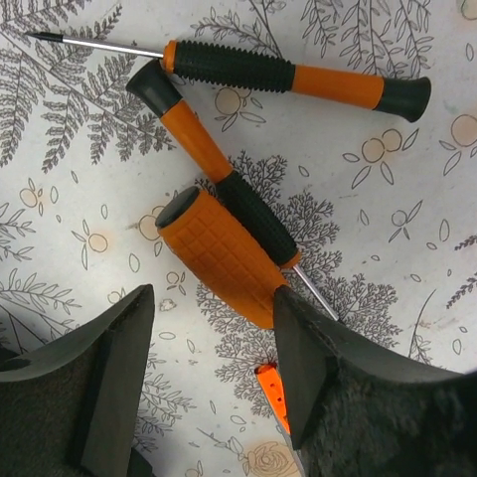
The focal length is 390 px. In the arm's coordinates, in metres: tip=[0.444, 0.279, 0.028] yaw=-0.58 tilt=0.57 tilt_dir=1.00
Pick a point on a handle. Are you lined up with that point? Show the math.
Handle: pixel (203, 234)
Going straight down, the gripper lands at: (212, 291)
Error right in the picture ≈ -0.003 m
Error up in the picture ≈ 0.024 m
Picture right, in the arm's axes = (cos(yaw), sin(yaw)) = (cos(-0.58), sin(-0.58)) = (0.836, -0.548)
Picture up, in the arm's axes = (-sin(yaw), cos(yaw)) = (0.548, 0.836)
Move = error right · picture right + error up · picture up = -0.003 · (0.836, -0.548) + 0.024 · (0.548, 0.836) = (0.011, 0.022) m
Goal = tip + move = (0.444, 0.279) + (0.011, 0.022) = (0.455, 0.301) m
Length of the move = √(0.011² + 0.022²) = 0.025 m
Lined up (within 0.02 m)? 0.025 ≥ 0.02, so no
